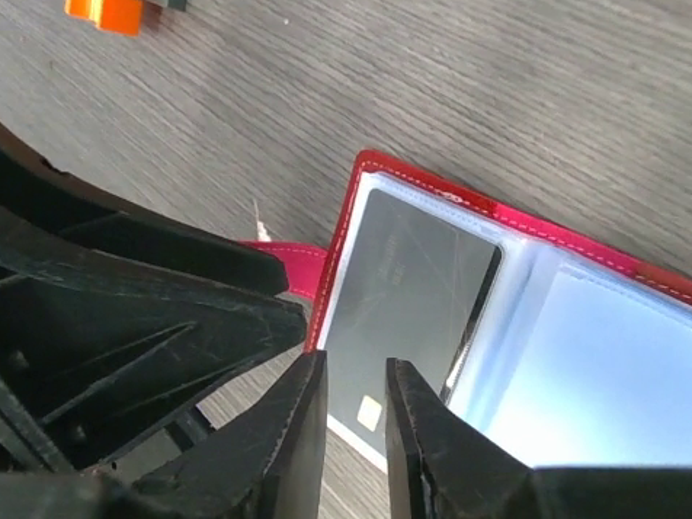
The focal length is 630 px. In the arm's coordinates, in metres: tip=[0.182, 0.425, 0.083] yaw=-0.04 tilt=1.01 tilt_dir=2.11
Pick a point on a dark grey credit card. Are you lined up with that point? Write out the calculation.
Dark grey credit card: pixel (420, 269)
Going straight down, the gripper lands at: (473, 342)
Offset right in the image ≈ -0.020 m
Offset up in the image ≈ 0.021 m
Image right, in the arm's axes = (cos(yaw), sin(yaw)) = (cos(-0.04), sin(-0.04)) = (0.999, -0.040)
Image up, in the arm's axes = (-sin(yaw), cos(yaw)) = (0.040, 0.999)
Move = offset right × image right + offset up × image up = -0.020 × (0.999, -0.040) + 0.021 × (0.040, 0.999) = (-0.019, 0.022) m
Goal = tip + move = (0.182, 0.425) + (-0.019, 0.022) = (0.163, 0.447) m
Length of the move = √((-0.019)² + 0.022²) = 0.029 m
Lined up (within 0.02 m)? 0.029 ≥ 0.02, so no
